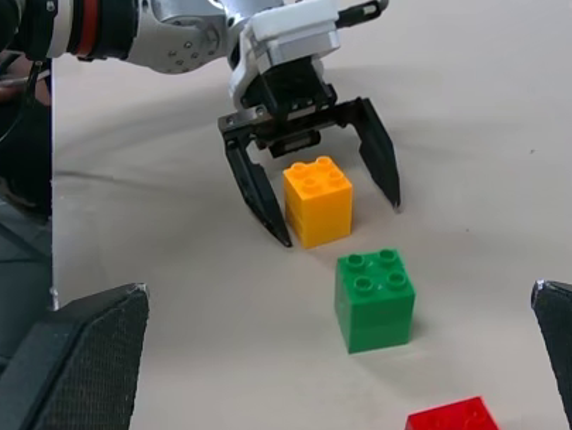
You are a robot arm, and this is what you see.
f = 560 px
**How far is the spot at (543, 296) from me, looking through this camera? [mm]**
Seen from the camera, the spot at (543, 296) lies at a depth of 97 mm.

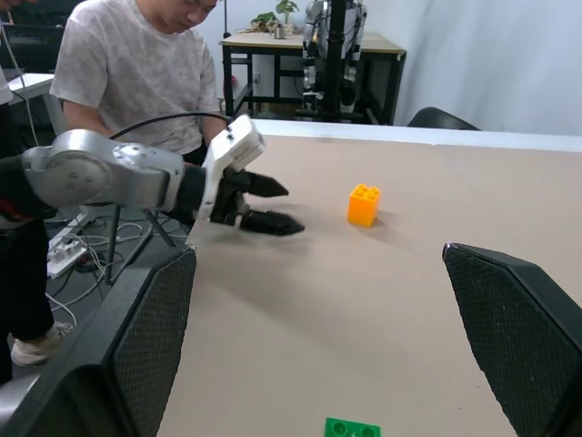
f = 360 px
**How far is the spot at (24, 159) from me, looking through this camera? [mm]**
Seen from the camera, the spot at (24, 159) lies at a depth of 323 mm.

